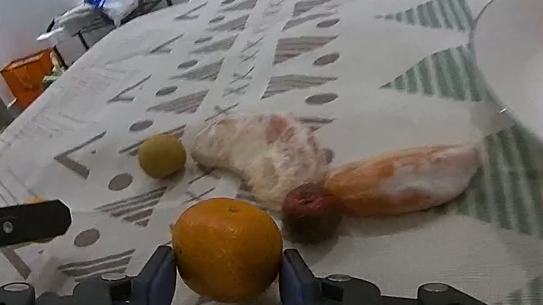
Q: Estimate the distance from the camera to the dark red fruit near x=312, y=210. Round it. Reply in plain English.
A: The camera sees the dark red fruit near x=312, y=210 at a depth of 18 centimeters.
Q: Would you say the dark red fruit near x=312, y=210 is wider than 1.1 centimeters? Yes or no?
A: Yes
